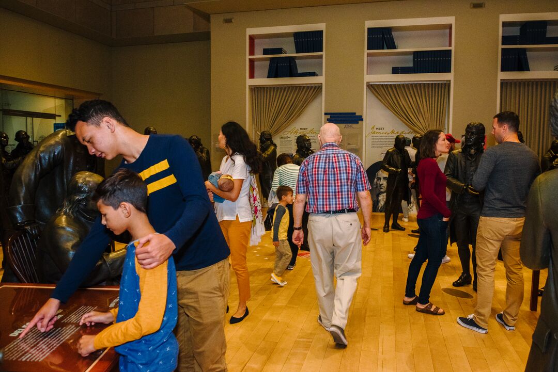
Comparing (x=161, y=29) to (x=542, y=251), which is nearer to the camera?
(x=542, y=251)

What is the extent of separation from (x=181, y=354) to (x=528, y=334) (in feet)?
8.59

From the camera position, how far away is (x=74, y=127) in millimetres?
1563

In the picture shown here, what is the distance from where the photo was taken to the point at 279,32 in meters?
8.80

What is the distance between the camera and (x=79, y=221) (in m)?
2.03

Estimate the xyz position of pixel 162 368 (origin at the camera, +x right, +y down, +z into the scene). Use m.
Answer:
(-0.36, 0.56, 1.30)

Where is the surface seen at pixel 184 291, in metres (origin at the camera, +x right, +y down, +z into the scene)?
(-0.37, 0.41, 1.66)

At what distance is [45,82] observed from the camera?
9.07 metres

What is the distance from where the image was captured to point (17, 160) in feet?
21.0

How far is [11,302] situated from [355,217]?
202 centimetres

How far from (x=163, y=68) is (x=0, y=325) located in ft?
33.7

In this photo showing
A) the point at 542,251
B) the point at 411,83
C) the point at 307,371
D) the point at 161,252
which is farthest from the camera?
the point at 411,83

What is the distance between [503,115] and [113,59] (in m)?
10.5

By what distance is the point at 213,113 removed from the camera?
928cm

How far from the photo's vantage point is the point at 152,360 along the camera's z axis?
1.29 metres

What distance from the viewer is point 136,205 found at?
1311mm

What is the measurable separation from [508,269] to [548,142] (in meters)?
6.03

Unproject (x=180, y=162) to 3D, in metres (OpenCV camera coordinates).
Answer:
(-0.35, -0.08, 1.50)

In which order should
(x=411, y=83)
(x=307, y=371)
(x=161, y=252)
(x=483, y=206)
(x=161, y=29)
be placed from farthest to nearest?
(x=161, y=29) > (x=411, y=83) > (x=483, y=206) > (x=307, y=371) > (x=161, y=252)

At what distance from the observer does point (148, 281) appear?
1249 mm

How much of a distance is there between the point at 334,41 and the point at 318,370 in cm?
722

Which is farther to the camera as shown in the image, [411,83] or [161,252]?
[411,83]
